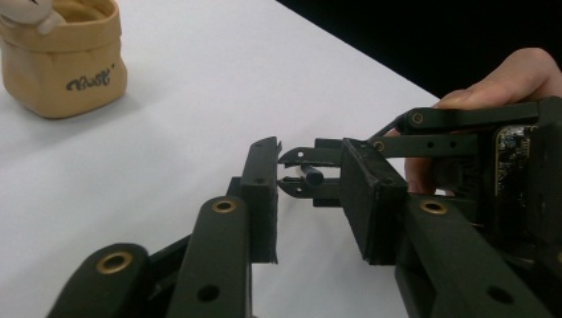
1. Order the spot at pixel x=28, y=232 and the cup at x=65, y=58 by distance to the camera: which is closest?
A: the spot at pixel x=28, y=232
B: the cup at x=65, y=58
A
2. Check: the spot at pixel x=263, y=86 nearer than 200 mm to camera?
A: Yes
B: No
B
3. Estimate the camera's range to the spot at pixel x=16, y=159.
A: 402 mm
B: 199 mm
B
4. Which is further into the scene, the spot at pixel x=321, y=52 or the spot at pixel x=298, y=239?
A: the spot at pixel x=321, y=52
B: the spot at pixel x=298, y=239
A
